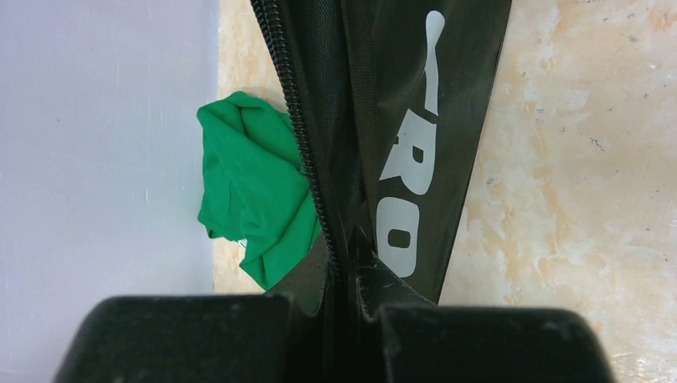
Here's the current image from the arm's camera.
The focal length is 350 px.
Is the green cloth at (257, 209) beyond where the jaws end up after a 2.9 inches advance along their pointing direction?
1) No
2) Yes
2)
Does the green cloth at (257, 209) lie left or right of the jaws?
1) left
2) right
1)
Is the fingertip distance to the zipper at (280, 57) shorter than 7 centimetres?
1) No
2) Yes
1)
